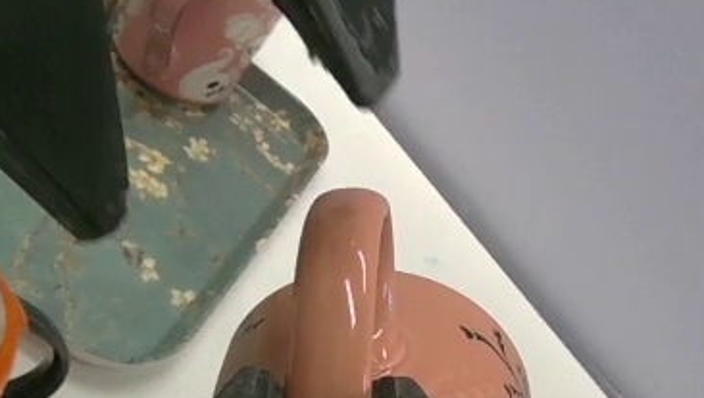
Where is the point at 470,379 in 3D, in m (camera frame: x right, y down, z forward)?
(0.025, 0.038, 0.170)

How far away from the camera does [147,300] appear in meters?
0.409

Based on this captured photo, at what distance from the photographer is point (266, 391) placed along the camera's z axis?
129mm

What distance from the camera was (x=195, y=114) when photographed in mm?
544

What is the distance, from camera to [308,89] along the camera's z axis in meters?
0.670

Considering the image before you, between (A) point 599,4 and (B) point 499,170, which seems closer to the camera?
(A) point 599,4

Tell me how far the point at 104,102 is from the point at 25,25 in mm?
21

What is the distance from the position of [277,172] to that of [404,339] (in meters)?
0.408

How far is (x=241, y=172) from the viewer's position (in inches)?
20.94

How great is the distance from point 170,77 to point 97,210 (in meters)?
0.367

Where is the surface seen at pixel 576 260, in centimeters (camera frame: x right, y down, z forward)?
(17.3, 4.8, 64.3)

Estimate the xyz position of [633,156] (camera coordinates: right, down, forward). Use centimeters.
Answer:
(20.3, -2.9, 60.8)

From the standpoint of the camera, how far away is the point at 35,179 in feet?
0.520

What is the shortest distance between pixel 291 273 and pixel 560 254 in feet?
0.825

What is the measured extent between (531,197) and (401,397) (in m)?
0.549

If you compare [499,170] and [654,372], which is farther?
[499,170]

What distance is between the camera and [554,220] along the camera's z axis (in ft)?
2.129

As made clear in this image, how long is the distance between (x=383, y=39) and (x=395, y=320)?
0.052 metres

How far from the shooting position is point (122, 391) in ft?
1.208

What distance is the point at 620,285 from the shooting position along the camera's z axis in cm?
62.5
